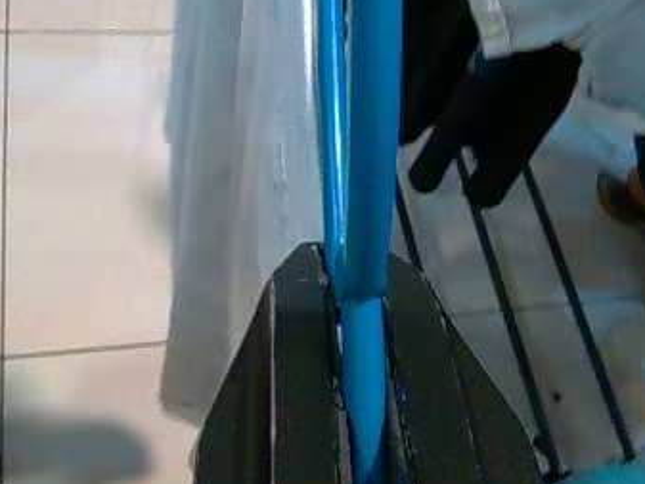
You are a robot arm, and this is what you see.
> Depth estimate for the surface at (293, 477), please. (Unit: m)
0.068 m
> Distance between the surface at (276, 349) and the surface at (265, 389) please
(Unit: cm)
0.4 cm
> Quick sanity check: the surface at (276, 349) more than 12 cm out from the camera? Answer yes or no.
No
